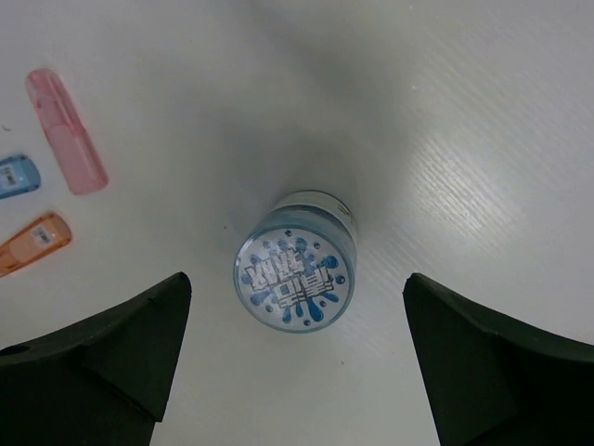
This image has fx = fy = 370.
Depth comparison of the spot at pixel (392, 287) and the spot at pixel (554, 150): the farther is the spot at pixel (392, 287).
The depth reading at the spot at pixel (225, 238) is 0.263 m.
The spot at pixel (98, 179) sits 0.256 m from the camera.
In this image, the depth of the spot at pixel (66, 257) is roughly 0.290 m.
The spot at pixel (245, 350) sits 0.291 m from the camera.
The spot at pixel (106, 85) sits 0.241 m from the camera.
